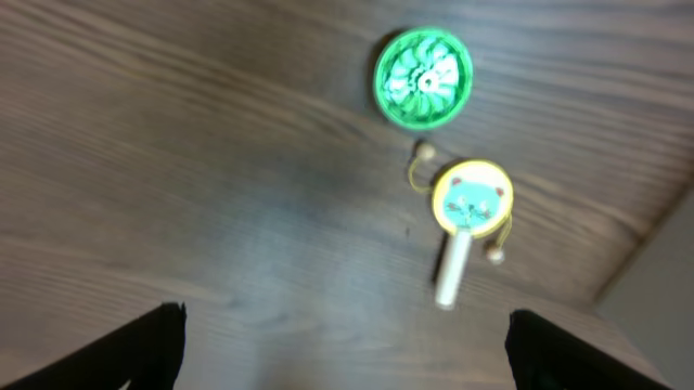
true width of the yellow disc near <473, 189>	5.1 centimetres
